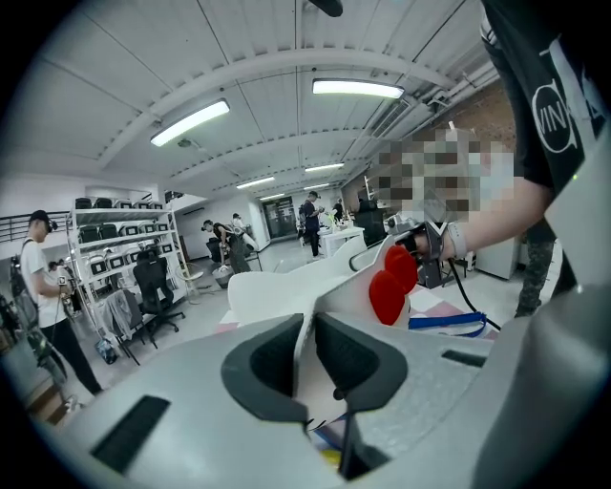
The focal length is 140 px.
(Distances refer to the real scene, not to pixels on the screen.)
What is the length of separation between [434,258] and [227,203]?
5.459m

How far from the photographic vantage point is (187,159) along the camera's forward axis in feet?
7.888

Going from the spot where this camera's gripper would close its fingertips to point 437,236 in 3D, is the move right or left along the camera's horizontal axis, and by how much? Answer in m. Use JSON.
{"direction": "right", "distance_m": 0.228}

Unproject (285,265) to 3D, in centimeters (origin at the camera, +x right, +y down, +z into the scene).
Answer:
(-51.7, 55.3, 355.7)

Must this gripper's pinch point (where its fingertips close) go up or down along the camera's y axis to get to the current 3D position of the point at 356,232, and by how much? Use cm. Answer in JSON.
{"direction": "up", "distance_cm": 19.7}

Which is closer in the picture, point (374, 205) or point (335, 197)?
point (374, 205)

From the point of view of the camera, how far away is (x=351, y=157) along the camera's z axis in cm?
445.1

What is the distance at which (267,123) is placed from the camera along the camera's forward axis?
7.084 ft

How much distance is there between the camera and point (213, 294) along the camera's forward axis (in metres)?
2.559

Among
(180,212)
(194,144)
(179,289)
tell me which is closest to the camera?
(194,144)

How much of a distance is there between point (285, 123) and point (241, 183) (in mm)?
2474

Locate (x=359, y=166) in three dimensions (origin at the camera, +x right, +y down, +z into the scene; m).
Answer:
(1.955, -2.832, 4.818)

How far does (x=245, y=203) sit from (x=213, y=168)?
1.638m

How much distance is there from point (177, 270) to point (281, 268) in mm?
2467

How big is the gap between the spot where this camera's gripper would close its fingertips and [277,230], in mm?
5031

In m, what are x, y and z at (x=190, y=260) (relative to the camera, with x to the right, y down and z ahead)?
(-4.378, 0.655, 4.573)

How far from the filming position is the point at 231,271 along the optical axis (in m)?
2.817

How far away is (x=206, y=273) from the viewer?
12.846ft

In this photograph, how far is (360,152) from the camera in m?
4.121

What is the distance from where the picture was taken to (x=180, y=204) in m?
4.218

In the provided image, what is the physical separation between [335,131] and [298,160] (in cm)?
160.6

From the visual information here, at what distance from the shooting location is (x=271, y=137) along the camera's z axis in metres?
2.644

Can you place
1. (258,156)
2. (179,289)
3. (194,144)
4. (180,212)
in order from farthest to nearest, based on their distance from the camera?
(180,212) > (258,156) > (179,289) > (194,144)

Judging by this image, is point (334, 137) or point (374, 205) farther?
point (334, 137)

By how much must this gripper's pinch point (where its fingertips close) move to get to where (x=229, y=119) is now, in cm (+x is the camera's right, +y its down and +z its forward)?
(-126.3, -206.5, 165.2)

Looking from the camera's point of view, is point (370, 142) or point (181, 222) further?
point (181, 222)

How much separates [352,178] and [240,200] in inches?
162.37
